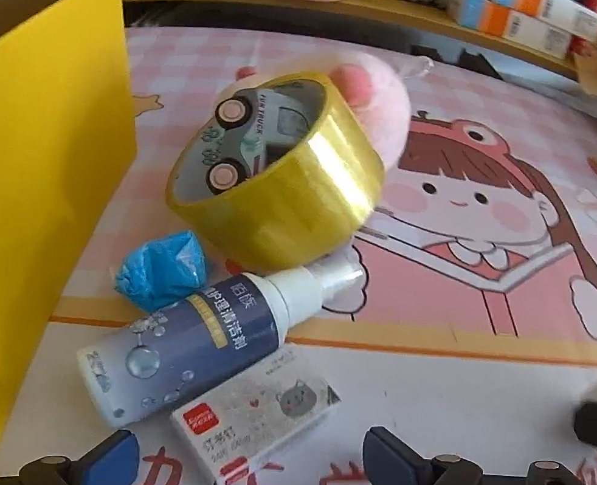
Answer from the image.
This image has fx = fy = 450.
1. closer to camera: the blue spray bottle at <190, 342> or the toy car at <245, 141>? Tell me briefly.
I'd say the blue spray bottle.
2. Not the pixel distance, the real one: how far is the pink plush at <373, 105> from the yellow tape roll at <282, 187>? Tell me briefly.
8.9 cm or so.
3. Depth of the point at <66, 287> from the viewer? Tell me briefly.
19.1 cm, roughly.
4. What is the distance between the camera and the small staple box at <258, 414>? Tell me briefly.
It's roughly 14.7 cm from the lens.
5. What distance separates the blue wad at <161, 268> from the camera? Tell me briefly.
That's 15.8 cm.
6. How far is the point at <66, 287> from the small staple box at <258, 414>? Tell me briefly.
They're about 11.1 cm apart.
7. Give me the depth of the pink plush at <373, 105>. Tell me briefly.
That's 21.6 cm.
